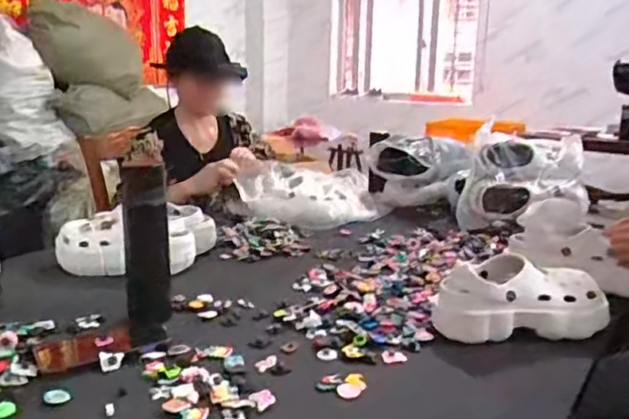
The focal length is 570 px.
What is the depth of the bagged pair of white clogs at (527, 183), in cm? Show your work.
Opposite edges: (457, 201), (589, 201)
Actual size ≈ 32.1 cm
Size in pixels = 589 − 457 = 132 px
Distance = focal length × actual size ÷ size in pixels = 570 × 32.1 ÷ 132 = 138.6 cm
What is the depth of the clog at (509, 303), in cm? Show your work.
Opposite edges: (431, 309), (608, 302)
Actual size ≈ 26.4 cm
Size in pixels = √((608 − 431)² + (309 − 302)²) = 177 px
Distance = focal length × actual size ÷ size in pixels = 570 × 26.4 ÷ 177 = 85.0 cm
